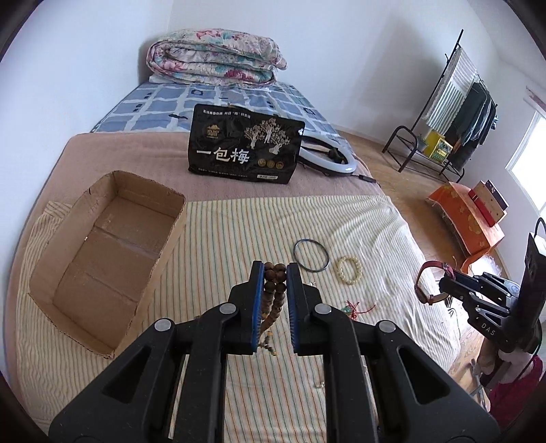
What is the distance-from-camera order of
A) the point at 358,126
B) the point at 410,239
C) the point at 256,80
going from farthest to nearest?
the point at 358,126
the point at 256,80
the point at 410,239

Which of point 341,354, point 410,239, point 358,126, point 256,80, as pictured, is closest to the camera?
point 341,354

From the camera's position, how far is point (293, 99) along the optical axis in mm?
1113

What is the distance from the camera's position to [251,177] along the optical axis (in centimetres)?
45.4

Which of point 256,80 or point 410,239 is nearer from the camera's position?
point 410,239

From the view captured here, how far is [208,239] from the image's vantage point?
0.33 meters

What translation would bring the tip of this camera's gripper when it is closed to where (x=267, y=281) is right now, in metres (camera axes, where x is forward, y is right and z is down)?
(-0.014, -0.004, 0.003)

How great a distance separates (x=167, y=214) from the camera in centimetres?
32.9

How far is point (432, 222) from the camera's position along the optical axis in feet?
4.27

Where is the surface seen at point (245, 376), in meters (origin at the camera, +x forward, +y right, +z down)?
(0.211, -0.037, 0.207)

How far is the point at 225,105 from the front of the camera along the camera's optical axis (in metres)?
0.77

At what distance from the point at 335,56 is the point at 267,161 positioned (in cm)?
153.1

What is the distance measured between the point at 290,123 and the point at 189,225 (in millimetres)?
282

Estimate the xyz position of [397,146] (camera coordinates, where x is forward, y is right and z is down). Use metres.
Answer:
(2.003, 1.406, -0.784)

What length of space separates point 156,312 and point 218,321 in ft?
0.75

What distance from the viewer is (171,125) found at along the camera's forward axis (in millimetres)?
549

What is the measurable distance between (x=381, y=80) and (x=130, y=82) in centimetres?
195.5

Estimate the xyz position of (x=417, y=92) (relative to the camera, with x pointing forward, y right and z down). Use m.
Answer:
(1.550, 1.524, -1.306)

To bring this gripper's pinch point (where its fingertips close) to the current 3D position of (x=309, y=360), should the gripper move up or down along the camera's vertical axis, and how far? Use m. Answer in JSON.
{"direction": "down", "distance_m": 0.172}

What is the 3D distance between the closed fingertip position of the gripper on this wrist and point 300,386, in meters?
0.22

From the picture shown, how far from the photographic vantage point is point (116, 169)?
0.36 metres

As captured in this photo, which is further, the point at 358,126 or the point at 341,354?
the point at 358,126

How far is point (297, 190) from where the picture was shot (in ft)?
1.61

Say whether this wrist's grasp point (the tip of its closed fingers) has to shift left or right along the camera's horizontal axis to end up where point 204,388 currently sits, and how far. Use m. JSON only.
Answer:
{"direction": "left", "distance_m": 0.019}

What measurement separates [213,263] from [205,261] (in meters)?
0.01

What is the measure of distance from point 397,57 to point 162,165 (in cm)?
211.1

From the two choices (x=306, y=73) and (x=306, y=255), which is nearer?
(x=306, y=255)
